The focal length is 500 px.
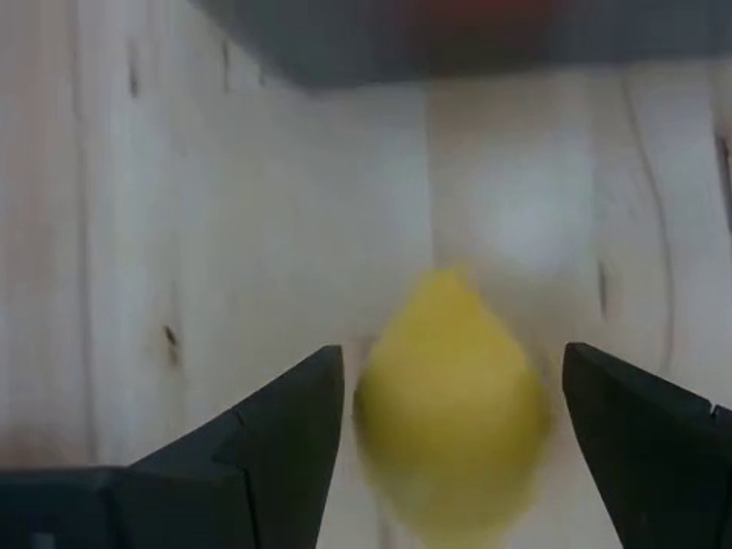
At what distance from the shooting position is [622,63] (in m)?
0.13

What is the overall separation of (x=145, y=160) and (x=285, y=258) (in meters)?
0.05

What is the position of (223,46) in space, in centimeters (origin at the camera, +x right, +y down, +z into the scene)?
(-4.0, -6.4, 14.3)

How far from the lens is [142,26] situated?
0.15 m

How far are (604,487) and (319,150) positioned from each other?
4.15 inches

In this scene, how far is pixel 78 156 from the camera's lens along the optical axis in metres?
0.15

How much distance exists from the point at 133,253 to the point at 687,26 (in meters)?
0.16

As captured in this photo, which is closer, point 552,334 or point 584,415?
point 584,415

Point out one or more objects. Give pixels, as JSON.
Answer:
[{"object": "lemon", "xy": [450, 404]}]

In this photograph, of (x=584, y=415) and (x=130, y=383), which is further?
(x=130, y=383)

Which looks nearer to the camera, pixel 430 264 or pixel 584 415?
pixel 584 415

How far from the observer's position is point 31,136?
0.15 m

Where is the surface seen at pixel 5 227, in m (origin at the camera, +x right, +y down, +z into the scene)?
(-0.101, -0.013, 0.148)

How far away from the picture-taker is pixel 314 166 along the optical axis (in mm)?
138

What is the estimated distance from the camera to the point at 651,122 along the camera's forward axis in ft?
0.42

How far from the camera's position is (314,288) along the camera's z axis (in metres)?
0.14

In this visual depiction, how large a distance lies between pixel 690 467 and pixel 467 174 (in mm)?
90

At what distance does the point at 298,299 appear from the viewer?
0.450 ft
